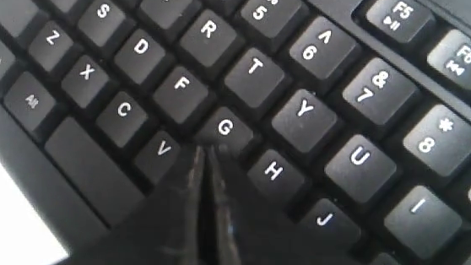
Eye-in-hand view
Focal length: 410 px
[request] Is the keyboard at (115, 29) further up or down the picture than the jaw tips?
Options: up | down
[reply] up
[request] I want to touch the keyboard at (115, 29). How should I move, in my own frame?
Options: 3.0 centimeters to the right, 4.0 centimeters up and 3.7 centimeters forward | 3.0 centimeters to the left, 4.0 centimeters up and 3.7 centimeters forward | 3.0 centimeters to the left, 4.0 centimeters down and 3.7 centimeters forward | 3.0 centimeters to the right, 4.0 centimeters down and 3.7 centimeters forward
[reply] 3.0 centimeters to the left, 4.0 centimeters up and 3.7 centimeters forward
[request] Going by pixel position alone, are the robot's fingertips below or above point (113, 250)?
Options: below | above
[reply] above
